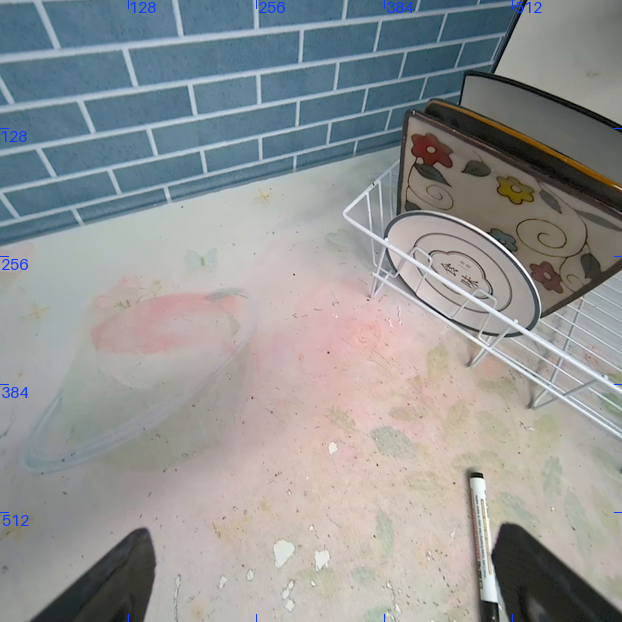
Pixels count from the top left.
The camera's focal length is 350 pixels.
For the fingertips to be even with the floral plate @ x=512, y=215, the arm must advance 10.9 inches.
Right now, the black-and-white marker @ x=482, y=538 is 12.0 inches from the gripper tips.
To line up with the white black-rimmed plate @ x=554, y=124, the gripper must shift right.
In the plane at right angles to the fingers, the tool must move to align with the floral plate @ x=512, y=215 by 7.1 inches right and 1.5 inches up.
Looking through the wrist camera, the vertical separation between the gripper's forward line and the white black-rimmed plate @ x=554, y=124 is 4.3 inches up.
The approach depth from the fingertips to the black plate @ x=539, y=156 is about 9.9 inches.
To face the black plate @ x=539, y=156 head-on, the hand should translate 7.1 inches right and 3.4 inches up.
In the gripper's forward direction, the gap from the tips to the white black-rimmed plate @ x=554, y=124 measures 11.8 inches.
